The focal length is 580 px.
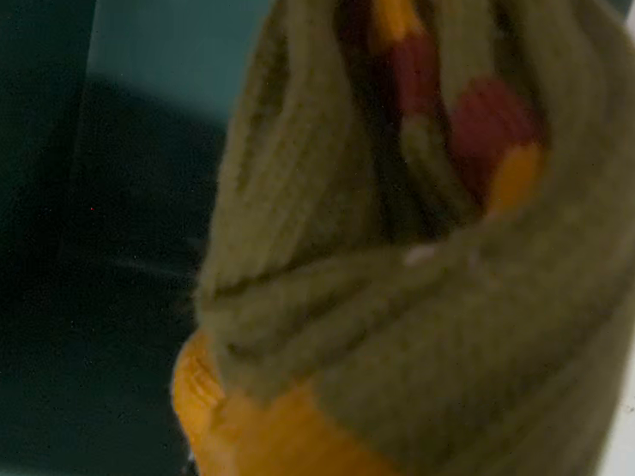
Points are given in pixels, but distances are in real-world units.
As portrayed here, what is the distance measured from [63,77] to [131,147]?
3.0 centimetres

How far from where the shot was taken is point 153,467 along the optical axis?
0.459ft

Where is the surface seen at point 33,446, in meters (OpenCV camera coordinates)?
(-0.058, 0.040, 0.139)

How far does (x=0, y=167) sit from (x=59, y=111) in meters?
0.031

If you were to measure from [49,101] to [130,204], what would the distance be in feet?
0.142

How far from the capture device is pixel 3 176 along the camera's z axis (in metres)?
0.154

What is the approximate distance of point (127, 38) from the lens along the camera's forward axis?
184mm

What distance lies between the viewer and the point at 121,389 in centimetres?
15.9

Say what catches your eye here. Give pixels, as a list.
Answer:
- rolled olive-green socks [431,236]

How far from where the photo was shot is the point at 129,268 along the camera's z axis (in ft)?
0.677

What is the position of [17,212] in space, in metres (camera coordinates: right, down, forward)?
(-0.078, -0.008, 0.168)

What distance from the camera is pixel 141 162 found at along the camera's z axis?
0.197 m

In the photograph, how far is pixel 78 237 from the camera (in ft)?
0.673

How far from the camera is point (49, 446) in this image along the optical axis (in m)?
0.140
